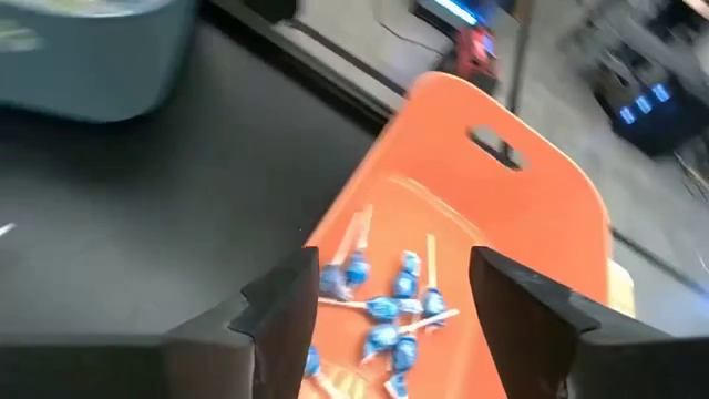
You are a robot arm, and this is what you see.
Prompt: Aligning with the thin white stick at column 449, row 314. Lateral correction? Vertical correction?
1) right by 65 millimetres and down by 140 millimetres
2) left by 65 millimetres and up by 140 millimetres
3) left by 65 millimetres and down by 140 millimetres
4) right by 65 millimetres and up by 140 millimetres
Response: 1)

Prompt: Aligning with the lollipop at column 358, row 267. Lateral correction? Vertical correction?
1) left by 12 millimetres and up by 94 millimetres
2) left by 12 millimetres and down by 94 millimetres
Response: 2)

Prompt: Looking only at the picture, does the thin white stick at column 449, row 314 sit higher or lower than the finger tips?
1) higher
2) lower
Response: 2)

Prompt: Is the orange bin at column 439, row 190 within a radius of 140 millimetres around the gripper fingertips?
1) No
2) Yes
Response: 1)

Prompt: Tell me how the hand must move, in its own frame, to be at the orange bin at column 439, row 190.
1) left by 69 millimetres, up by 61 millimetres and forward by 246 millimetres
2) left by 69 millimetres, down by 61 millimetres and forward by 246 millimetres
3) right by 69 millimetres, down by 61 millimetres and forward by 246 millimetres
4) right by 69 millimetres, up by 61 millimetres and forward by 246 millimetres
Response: 3)

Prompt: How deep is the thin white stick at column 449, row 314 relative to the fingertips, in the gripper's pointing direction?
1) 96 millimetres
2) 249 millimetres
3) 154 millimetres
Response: 3)

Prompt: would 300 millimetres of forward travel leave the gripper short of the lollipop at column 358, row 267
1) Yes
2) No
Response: 2)

